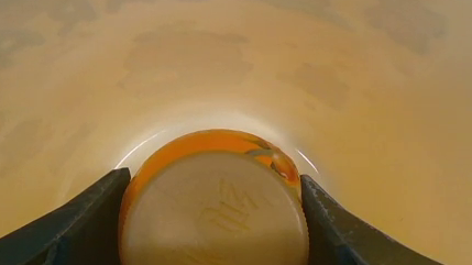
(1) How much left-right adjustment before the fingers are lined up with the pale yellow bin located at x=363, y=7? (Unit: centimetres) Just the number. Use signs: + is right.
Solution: 5.0
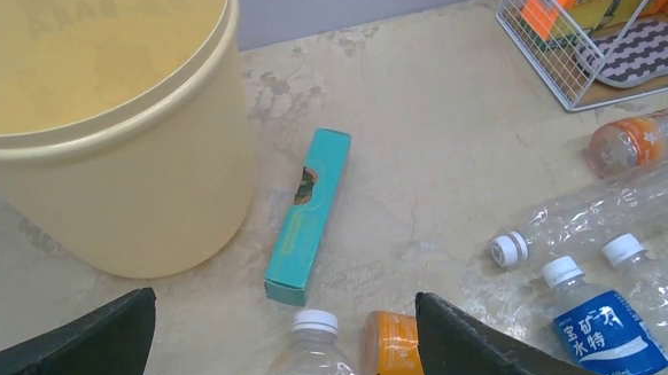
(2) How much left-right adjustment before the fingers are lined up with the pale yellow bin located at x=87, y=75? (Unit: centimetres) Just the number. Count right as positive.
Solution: -21.7
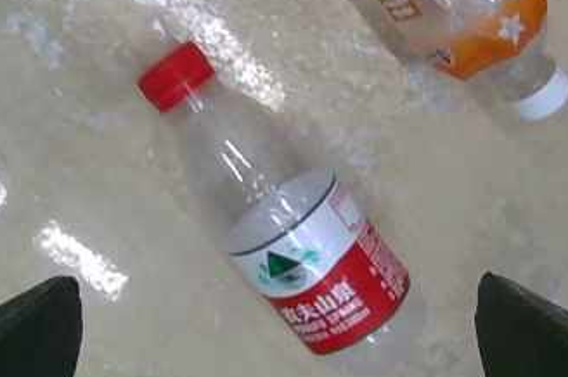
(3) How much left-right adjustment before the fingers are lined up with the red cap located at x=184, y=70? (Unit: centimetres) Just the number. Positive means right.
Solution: -4.1
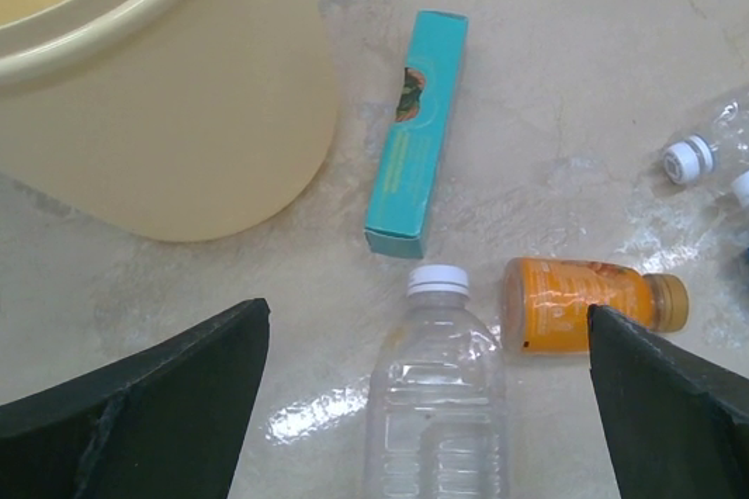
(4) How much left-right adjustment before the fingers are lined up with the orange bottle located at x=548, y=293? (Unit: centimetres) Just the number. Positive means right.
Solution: 6.6
